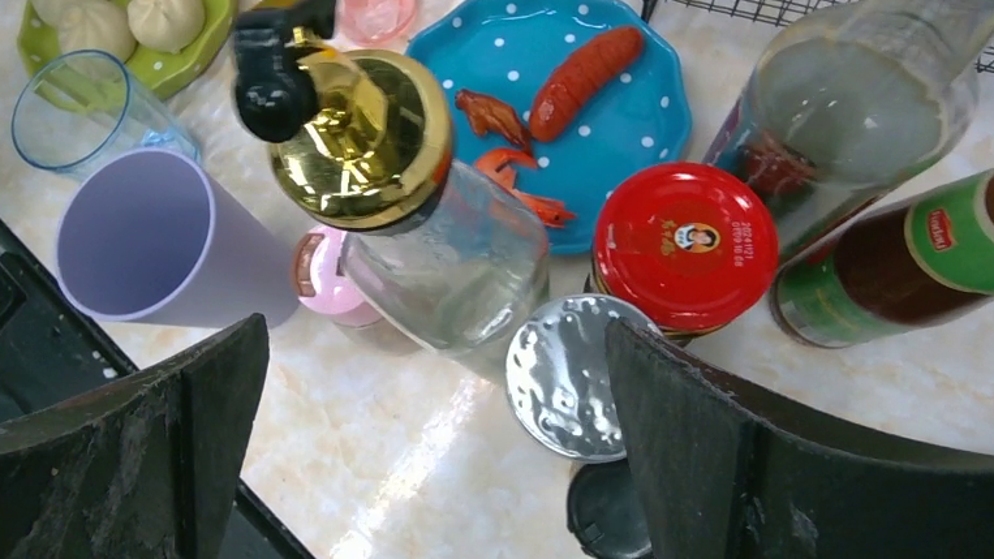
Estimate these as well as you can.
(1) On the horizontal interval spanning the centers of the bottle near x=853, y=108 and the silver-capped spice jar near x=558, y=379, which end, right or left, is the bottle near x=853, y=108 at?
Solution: right
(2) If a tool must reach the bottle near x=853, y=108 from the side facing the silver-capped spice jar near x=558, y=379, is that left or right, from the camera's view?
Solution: left
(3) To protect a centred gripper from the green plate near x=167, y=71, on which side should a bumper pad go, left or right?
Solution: left
